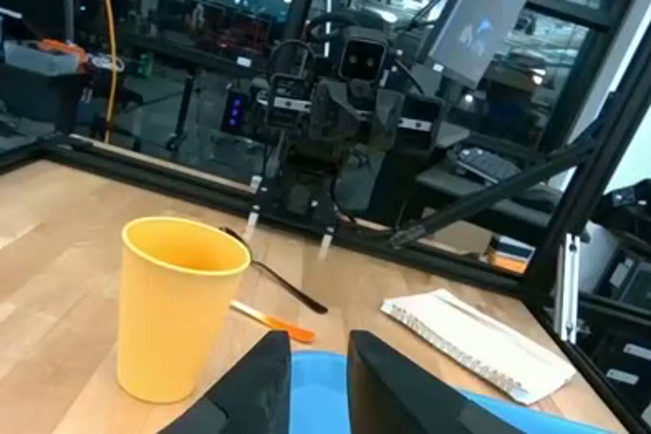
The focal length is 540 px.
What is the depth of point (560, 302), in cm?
73.1
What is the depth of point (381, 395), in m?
0.080
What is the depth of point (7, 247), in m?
0.532
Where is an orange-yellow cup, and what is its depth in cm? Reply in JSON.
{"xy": [192, 285], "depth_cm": 32.4}
